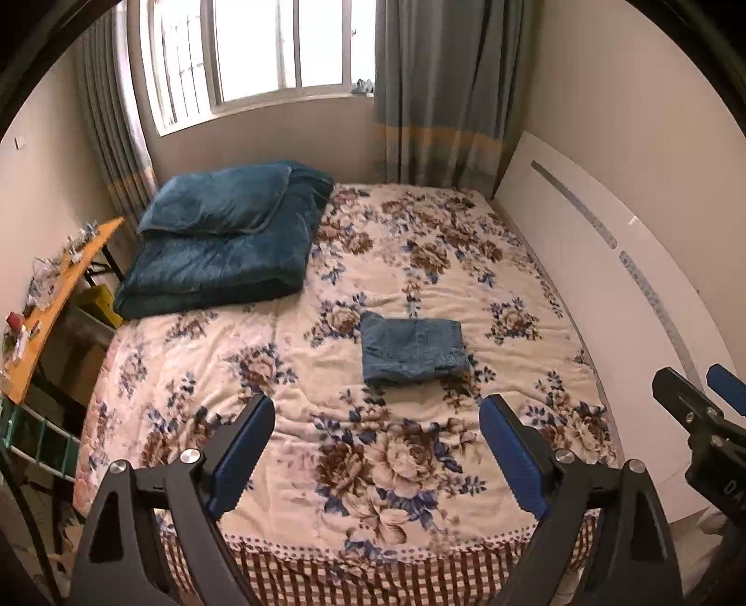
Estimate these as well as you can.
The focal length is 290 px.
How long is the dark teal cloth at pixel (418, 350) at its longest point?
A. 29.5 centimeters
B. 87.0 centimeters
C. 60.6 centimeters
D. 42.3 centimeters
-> A. 29.5 centimeters
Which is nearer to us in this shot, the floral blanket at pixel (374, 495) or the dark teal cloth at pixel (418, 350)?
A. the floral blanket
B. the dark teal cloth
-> A. the floral blanket
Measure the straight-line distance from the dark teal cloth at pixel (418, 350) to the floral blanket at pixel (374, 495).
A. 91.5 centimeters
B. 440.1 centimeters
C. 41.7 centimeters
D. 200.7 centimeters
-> C. 41.7 centimeters
